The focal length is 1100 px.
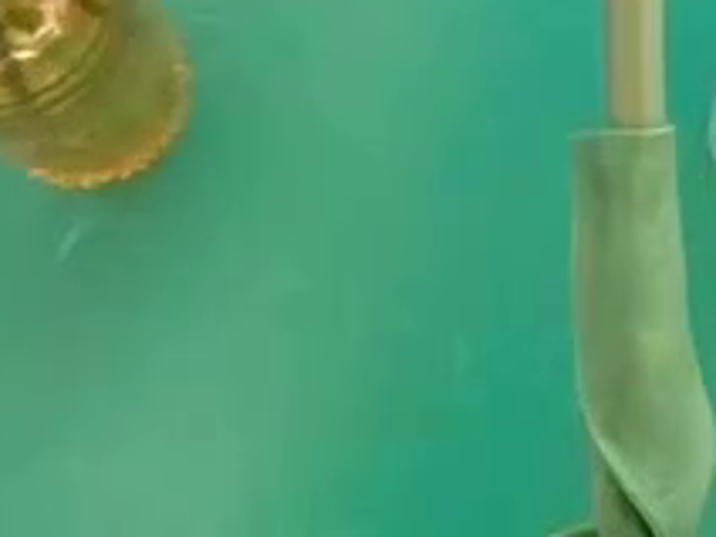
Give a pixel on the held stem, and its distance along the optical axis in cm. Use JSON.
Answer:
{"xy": [640, 400], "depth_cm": 9.9}

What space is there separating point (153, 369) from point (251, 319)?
0.033 meters

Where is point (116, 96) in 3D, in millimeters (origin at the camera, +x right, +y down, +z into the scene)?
(-57, -40, 280)

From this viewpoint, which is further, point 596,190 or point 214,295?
point 214,295

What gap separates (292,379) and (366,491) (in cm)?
4.1

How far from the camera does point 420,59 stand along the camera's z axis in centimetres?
35.1

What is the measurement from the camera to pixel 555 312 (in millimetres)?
345

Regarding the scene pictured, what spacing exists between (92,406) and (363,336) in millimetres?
84

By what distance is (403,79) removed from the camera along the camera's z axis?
35.0 cm

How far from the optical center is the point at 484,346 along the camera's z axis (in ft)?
1.127

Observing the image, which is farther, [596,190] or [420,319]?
[420,319]

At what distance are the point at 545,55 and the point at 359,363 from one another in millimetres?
113

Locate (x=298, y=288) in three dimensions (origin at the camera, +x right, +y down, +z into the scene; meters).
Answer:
(-0.017, 0.007, 0.344)

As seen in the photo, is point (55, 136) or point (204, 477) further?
point (204, 477)

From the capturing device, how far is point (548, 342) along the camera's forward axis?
34.4 cm

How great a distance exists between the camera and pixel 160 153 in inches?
13.36

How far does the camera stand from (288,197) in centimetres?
34.6

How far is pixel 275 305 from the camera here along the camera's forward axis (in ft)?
1.125
